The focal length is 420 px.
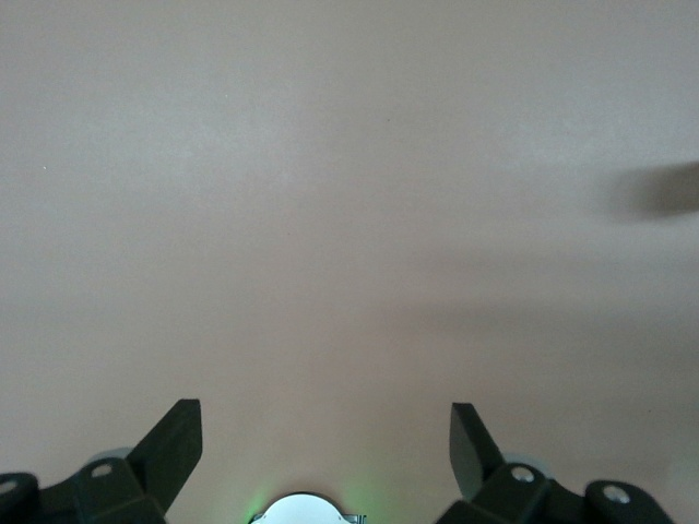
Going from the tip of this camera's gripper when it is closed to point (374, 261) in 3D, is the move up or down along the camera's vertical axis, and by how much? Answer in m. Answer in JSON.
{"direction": "up", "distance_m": 0.070}

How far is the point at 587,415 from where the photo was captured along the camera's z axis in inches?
27.50

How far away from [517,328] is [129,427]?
65.2cm

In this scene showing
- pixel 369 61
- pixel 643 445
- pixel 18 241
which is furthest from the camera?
pixel 643 445

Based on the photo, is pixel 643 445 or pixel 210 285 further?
pixel 643 445

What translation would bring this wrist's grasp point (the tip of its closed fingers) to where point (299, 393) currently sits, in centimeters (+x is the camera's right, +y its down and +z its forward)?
(-7.6, 14.3, 52.1)

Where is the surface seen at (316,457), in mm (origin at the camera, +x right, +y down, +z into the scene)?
(-62, 321, 707)

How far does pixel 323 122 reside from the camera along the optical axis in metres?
0.609

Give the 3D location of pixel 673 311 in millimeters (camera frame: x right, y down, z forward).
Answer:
(510, 72, 667)

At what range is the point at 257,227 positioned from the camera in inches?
25.01

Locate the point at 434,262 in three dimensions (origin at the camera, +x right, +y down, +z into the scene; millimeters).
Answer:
(124, -6, 648)

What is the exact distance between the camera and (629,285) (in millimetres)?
659

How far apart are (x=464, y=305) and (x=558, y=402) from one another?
23.4cm

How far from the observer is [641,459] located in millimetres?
714

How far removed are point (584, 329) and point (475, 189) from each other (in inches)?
11.35

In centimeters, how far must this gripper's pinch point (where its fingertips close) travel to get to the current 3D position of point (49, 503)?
8.9

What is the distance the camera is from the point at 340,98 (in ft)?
1.978

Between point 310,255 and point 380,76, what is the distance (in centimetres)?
27.7

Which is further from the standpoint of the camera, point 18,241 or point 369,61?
point 18,241

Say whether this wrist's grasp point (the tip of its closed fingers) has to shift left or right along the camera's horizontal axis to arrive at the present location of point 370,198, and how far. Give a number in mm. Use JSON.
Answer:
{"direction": "right", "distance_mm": 37}

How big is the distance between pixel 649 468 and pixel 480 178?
1.905 feet

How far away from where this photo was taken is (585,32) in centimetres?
59.0

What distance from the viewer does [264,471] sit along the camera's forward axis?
711 millimetres

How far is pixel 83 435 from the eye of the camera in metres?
0.694

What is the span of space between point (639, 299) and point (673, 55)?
0.359m

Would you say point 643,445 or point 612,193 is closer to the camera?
point 612,193

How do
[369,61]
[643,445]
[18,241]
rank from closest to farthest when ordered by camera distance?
1. [369,61]
2. [18,241]
3. [643,445]
